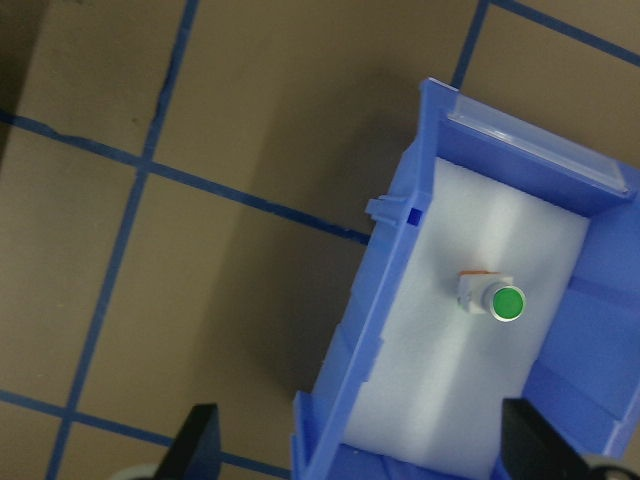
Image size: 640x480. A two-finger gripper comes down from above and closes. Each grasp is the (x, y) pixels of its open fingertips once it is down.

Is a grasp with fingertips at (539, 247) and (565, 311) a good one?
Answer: No

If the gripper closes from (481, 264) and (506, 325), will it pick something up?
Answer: Yes

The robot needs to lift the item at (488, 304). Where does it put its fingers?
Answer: [[482, 260], [502, 330]]

